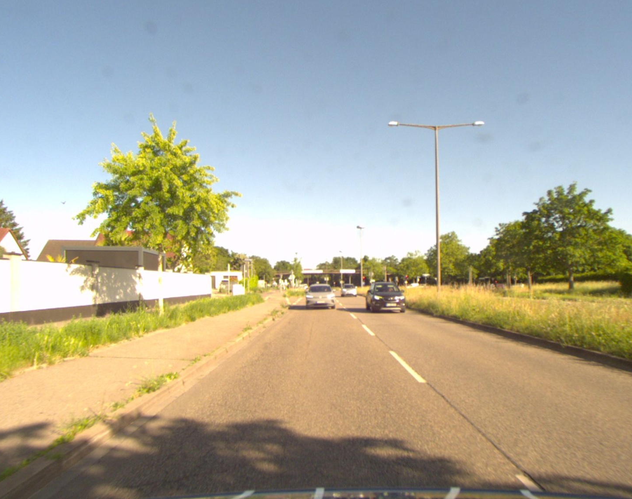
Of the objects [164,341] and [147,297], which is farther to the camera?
[147,297]

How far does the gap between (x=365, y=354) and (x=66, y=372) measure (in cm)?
604

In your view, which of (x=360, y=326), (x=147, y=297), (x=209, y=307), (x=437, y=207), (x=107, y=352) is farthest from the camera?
(x=437, y=207)

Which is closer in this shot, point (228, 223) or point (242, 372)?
point (242, 372)

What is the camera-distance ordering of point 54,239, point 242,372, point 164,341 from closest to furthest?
point 242,372 → point 164,341 → point 54,239

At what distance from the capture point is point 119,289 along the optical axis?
1720 cm

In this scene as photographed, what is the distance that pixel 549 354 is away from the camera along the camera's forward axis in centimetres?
890

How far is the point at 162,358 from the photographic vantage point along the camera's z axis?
27.1ft

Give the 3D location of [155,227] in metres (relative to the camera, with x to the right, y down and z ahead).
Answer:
(-4.95, -0.64, 12.52)

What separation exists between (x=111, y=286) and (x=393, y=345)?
12236 mm

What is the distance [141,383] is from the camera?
6.00 m

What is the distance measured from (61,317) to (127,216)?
4.01 meters

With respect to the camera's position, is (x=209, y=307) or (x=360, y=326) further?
(x=209, y=307)

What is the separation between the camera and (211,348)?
9.62m

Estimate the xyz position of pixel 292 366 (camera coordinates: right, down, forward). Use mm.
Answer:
(-481, 2424, 8074)

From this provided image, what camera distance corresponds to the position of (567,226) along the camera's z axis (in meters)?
43.6

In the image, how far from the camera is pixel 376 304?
21854 millimetres

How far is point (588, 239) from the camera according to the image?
43.9m

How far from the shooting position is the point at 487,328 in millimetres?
13025

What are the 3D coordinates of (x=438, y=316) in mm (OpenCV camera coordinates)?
(5485, 3037, 17695)

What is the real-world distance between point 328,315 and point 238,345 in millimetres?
10429

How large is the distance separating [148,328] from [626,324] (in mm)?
11965

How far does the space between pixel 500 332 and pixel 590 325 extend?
139 inches
